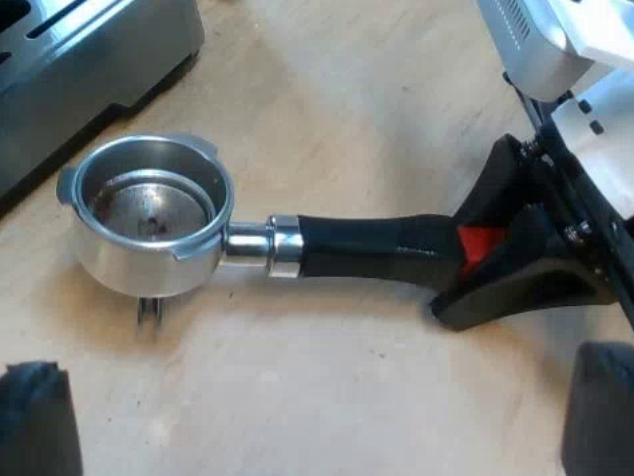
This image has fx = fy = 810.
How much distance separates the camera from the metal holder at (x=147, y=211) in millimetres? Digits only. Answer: 332
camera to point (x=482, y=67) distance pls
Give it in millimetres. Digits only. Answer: 504
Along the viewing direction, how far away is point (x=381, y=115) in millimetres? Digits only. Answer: 462
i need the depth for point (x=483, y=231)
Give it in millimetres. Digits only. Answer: 352
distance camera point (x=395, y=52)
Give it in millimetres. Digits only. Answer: 502
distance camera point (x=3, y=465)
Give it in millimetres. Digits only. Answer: 93
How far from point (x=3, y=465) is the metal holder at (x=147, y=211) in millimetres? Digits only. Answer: 244
